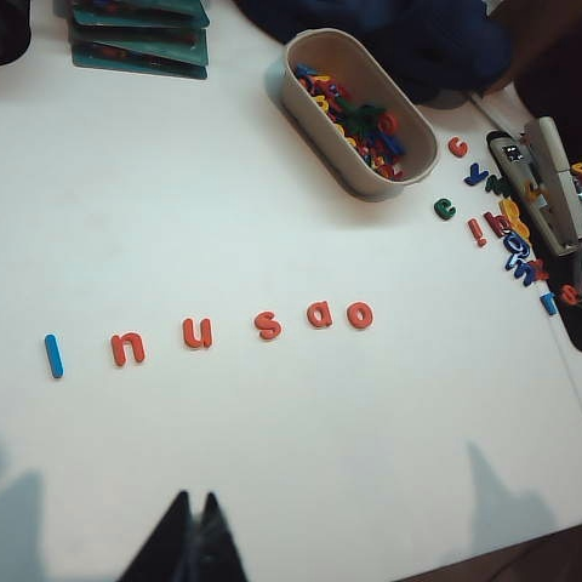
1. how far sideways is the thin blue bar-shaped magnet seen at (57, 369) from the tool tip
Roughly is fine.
Approximately 13 centimeters to the left.
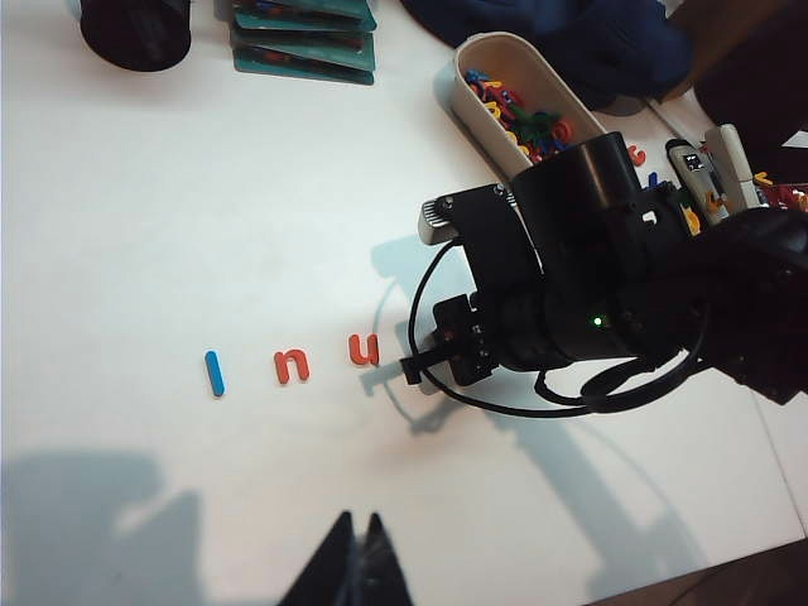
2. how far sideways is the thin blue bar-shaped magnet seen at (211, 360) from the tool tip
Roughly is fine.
Approximately 13 centimeters to the left.
